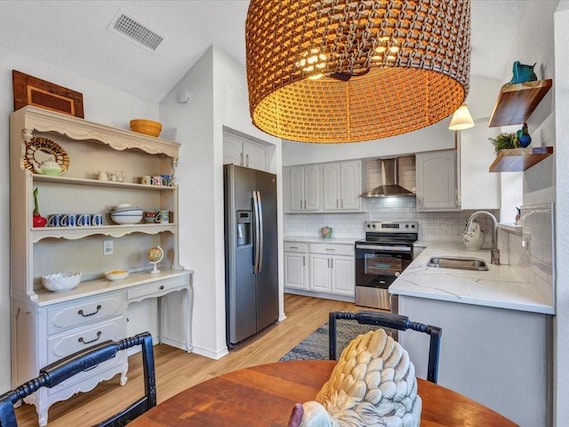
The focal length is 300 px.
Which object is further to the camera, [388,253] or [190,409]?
[388,253]

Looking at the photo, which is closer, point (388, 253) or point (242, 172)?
point (242, 172)

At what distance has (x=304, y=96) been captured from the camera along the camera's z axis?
3.28ft

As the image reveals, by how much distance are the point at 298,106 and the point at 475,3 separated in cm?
186

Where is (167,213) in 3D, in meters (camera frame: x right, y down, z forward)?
(-1.14, 0.00, 2.98)

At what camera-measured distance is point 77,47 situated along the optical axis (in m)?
2.39

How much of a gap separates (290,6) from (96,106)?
2711mm

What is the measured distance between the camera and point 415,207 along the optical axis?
14.3ft

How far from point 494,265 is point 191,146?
287cm

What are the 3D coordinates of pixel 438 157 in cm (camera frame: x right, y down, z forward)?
(200, -73, 393)

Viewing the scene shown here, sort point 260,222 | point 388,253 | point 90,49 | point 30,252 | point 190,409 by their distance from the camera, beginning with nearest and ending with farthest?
point 190,409 → point 30,252 → point 90,49 → point 260,222 → point 388,253

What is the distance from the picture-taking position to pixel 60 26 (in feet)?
7.31

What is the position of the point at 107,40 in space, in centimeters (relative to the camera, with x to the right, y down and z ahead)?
(-141, -138, 244)

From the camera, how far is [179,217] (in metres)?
3.04

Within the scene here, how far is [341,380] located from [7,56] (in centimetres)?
298

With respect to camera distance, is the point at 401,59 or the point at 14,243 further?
the point at 14,243

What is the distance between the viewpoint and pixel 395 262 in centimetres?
398

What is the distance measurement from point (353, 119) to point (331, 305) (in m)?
3.69

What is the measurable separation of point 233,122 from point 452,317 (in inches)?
97.4

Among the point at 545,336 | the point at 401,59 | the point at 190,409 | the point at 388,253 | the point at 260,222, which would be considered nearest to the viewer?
the point at 401,59

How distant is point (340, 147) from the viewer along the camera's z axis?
4.59 metres

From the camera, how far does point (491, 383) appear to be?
1.51 meters

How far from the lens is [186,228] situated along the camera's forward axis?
9.83ft
